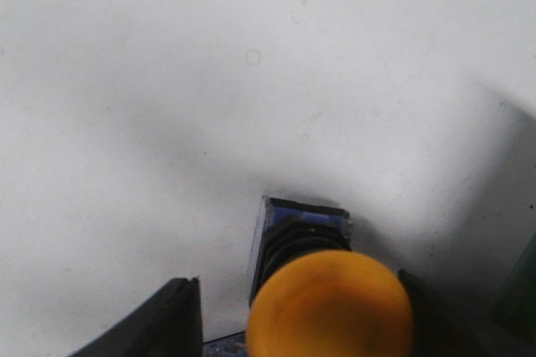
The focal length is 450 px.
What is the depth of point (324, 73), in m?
0.161
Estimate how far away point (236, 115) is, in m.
0.160
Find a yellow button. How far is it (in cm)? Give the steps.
Location: (330, 326)
Endpoints: (247, 331), (412, 331)
Apparent size = 412 - 247 = 165 px
Physical size ≈ 3.7 cm
Distance = focal length * physical size / apparent size = 450 * 3.7 / 165 = 10.1 cm
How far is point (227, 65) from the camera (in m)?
0.156
